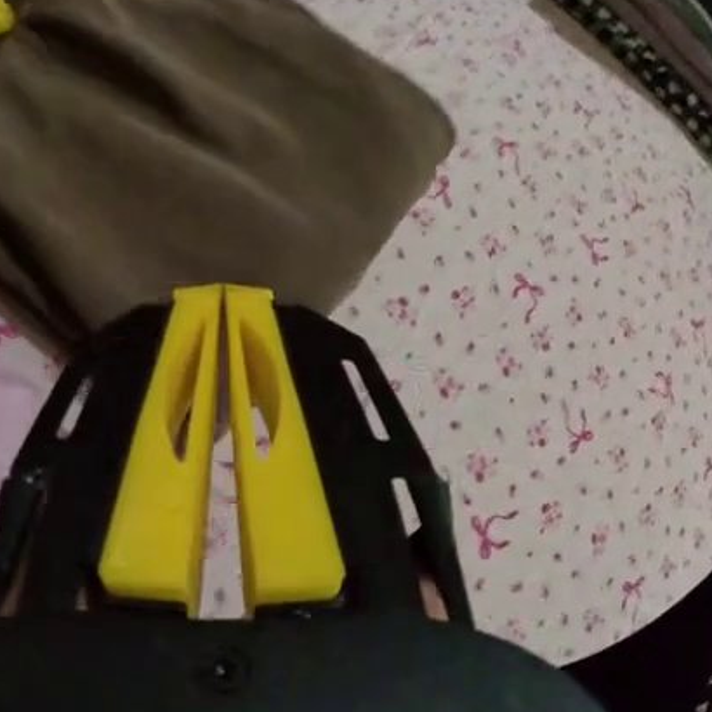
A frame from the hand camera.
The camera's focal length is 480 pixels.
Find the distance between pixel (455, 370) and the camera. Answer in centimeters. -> 31.1 cm
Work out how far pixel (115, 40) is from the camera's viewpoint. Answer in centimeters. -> 24.7 cm
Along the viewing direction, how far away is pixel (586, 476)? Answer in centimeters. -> 33.1 cm
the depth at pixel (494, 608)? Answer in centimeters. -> 28.5 cm
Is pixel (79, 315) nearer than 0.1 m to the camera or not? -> No
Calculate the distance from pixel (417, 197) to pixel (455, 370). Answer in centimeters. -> 11.3 cm
